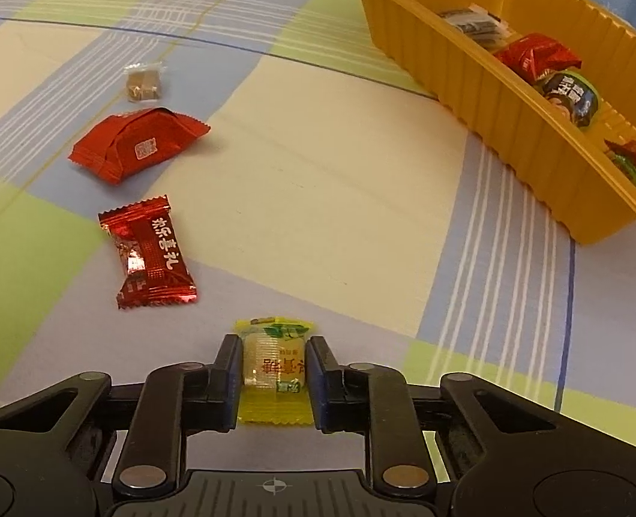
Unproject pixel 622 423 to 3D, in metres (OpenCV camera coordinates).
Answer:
(0.144, 0.077, 0.164)

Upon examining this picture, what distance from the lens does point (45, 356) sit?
0.162 m

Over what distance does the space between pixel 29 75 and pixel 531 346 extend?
0.378m

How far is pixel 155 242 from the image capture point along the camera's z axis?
184 millimetres

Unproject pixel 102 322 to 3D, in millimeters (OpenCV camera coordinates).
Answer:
(-91, 28, 175)

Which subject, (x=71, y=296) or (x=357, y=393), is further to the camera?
(x=71, y=296)

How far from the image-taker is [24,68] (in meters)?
0.281

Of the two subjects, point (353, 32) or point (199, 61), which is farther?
point (353, 32)

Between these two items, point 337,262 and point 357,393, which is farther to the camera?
point 337,262

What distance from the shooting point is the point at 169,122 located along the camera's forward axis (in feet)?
0.725

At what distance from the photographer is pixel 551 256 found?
0.709 feet

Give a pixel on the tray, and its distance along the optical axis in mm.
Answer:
(515, 113), 206 mm

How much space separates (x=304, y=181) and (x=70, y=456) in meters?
0.188

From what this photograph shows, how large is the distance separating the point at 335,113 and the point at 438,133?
64 millimetres

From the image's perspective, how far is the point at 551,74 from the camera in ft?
0.936

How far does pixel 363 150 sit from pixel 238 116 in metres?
0.076

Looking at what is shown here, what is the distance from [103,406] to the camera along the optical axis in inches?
3.12

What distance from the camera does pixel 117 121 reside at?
0.209 meters

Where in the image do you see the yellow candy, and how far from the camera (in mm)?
(275, 365), 136 mm
